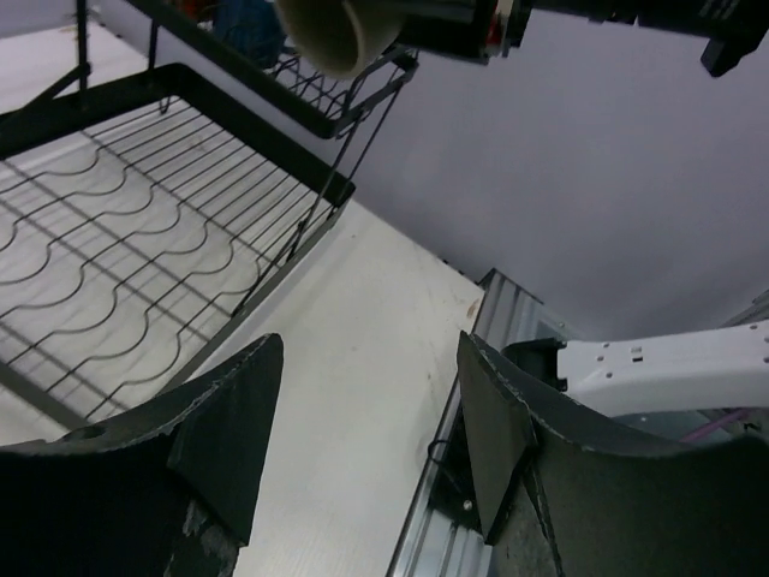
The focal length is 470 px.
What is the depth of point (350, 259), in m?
0.619
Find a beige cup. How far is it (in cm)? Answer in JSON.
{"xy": [340, 35], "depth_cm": 27.8}
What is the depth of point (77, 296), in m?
0.407
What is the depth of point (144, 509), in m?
0.066
